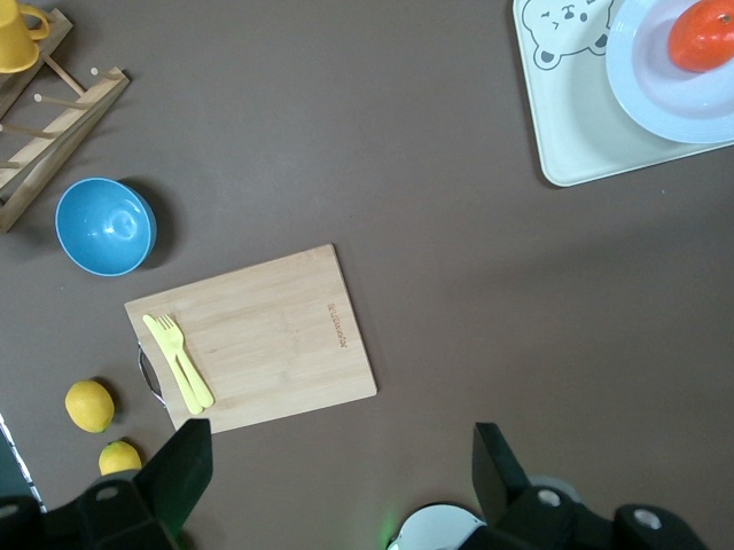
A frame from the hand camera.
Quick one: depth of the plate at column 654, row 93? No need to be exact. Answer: 58 centimetres
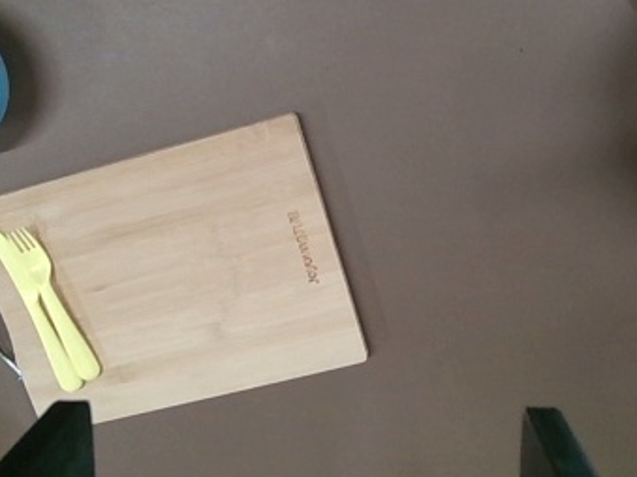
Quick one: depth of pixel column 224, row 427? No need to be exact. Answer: 73 centimetres
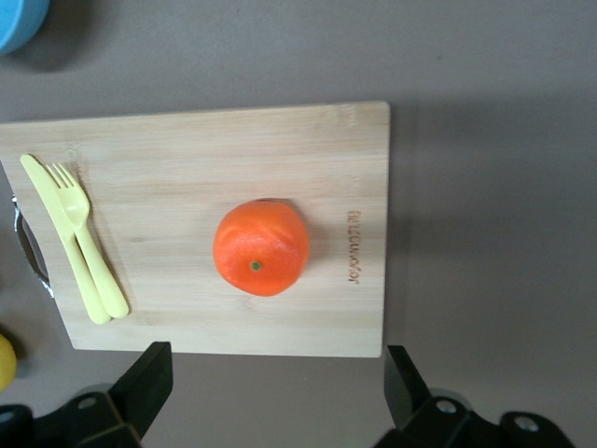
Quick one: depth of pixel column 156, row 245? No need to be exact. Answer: 33 centimetres
